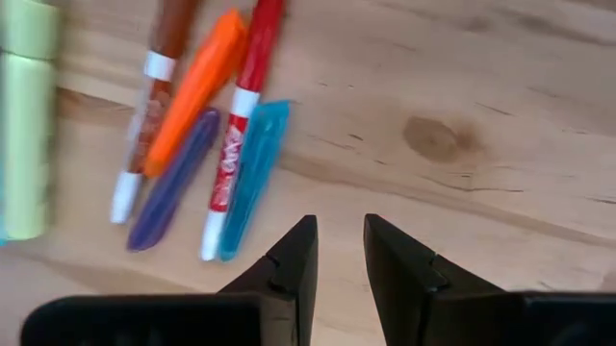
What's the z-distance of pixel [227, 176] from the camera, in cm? 14.9 centimetres
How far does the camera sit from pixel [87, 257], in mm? 180 millimetres
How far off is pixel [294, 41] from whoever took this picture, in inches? 5.3 inches
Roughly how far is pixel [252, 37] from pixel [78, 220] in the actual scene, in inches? 5.5 inches
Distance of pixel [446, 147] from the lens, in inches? 5.6 inches
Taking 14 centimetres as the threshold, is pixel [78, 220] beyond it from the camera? yep
